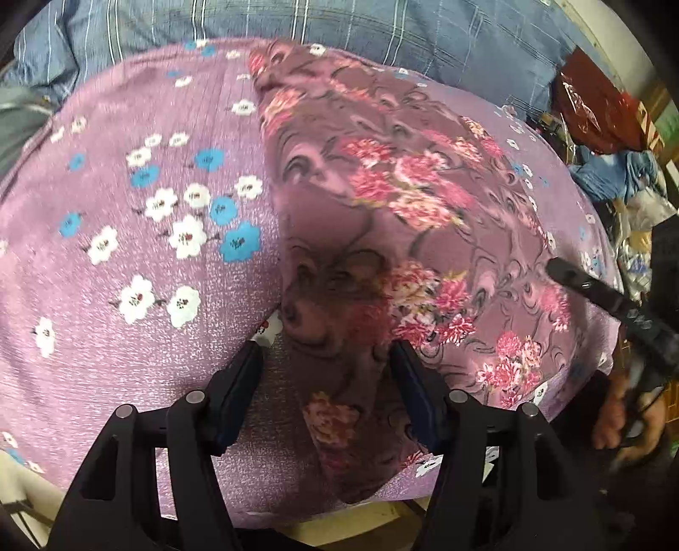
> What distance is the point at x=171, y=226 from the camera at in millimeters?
roughly 132 mm
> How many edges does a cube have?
A cube has 12 edges.
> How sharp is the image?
The image is somewhat soft and smeared, though the floral patterns are still clear.
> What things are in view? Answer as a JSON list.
["light purple floral cloth", "folded mauve floral cloth", "blue striped fabric", "shiny dark red bag", "black gripper fingers", "hand", "clutter"]
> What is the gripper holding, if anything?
Nothing gripped; its open fingers are over the floral cloth
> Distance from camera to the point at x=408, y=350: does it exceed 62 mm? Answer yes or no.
yes
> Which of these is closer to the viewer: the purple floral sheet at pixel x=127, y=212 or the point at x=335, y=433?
the point at x=335, y=433
